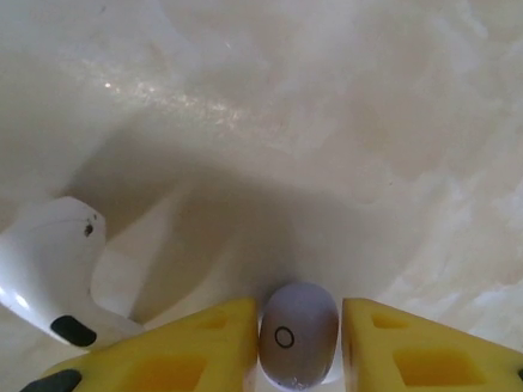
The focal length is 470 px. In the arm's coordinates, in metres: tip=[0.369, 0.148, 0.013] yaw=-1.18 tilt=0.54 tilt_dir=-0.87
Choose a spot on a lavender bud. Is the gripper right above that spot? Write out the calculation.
Lavender bud: pixel (298, 334)
Where the gripper would land: (300, 321)
Error right in the picture ≈ -0.003 m
Error up in the picture ≈ 0.001 m
Picture right, in the arm's axes = (cos(yaw), sin(yaw)) = (cos(-1.18), sin(-1.18)) = (0.381, -0.925)
Picture up, in the arm's axes = (-sin(yaw), cos(yaw)) = (0.925, 0.381)
Move = error right × picture right + error up × picture up = -0.003 × (0.381, -0.925) + 0.001 × (0.925, 0.381) = (0.000, 0.003) m
Goal = tip + move = (0.369, 0.148) + (0.000, 0.003) = (0.369, 0.151) m
Length of the move = √(0.000² + 0.003²) = 0.003 m
Lined up (within 0.02 m)? 0.003 < 0.02, so yes
